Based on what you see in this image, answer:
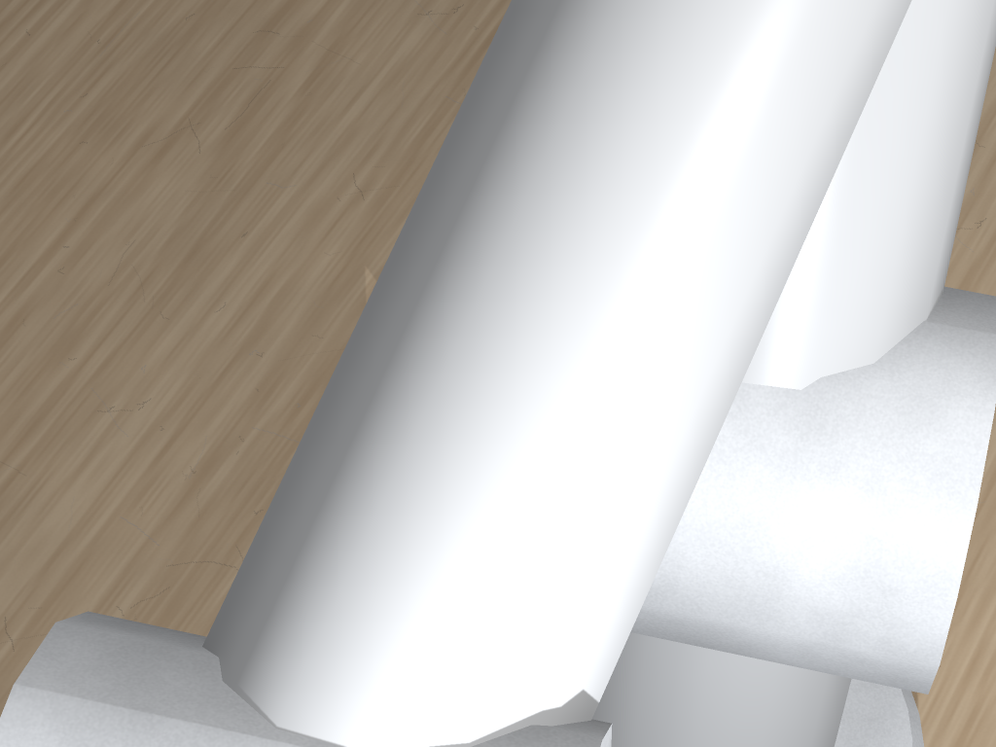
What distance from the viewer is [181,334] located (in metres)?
0.861

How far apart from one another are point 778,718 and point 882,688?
9.4 cm

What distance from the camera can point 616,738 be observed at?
0.689 m

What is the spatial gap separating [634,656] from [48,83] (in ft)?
1.262

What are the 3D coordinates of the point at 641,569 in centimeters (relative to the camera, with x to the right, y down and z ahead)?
(2.7, 3.7, 49.1)

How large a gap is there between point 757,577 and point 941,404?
0.187ft

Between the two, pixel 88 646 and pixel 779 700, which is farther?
pixel 779 700

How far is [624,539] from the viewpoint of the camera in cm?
48.2

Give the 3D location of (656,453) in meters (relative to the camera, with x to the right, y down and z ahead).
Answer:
(0.030, 0.015, 0.484)

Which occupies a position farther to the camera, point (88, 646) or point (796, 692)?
point (796, 692)

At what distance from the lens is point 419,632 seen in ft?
1.523

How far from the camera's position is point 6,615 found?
794mm

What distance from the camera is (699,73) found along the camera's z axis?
19.16 inches

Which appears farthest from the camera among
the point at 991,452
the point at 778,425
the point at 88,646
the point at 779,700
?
the point at 991,452

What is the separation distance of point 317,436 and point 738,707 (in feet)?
0.651

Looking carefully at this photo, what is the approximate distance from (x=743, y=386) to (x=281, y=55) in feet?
1.319

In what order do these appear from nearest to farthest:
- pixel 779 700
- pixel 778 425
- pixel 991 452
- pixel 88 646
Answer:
pixel 88 646
pixel 778 425
pixel 779 700
pixel 991 452

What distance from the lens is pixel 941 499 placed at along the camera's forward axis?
1.871 feet

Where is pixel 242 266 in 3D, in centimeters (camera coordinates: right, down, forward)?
(-8.7, -3.6, 87.9)

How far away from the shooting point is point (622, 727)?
0.681 meters

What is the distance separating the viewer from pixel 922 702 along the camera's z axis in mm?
781

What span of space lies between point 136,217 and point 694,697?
32.9 cm

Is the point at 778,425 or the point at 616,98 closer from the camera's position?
the point at 616,98
